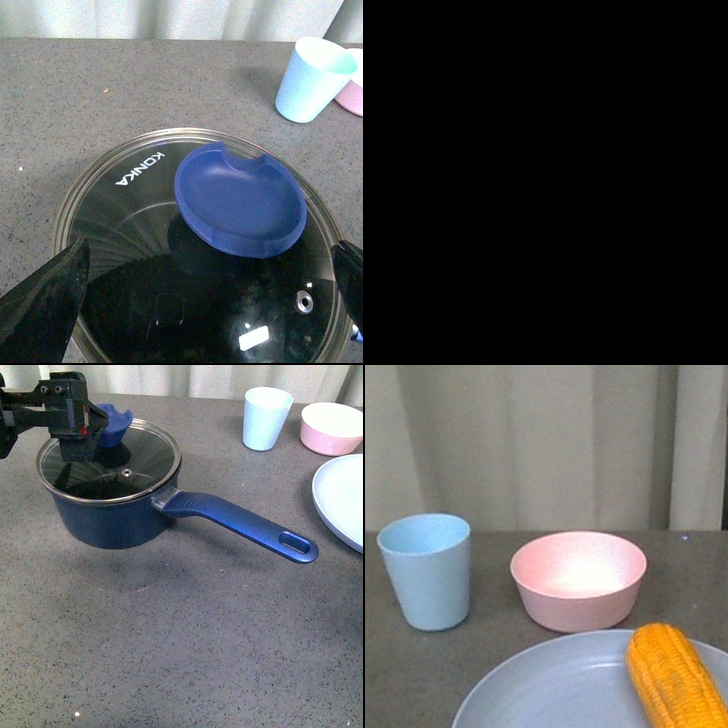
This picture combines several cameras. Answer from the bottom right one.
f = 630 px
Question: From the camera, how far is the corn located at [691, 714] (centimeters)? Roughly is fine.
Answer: 37 cm

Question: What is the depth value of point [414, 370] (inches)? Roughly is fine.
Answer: 26 in

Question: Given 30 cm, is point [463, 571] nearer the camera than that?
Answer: no

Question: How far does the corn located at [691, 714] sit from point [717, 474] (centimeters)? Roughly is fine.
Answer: 38 cm

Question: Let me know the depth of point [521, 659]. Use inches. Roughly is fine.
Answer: 18 in

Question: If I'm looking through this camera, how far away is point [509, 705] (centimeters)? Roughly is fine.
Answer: 44 cm

